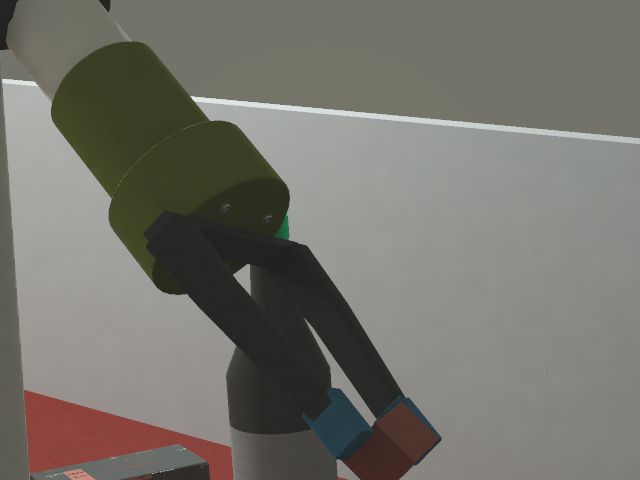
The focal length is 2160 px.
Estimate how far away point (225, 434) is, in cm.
203.1
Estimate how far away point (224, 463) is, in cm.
197.9
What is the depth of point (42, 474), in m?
1.735
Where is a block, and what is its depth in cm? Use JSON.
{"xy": [392, 446], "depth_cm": 85.3}
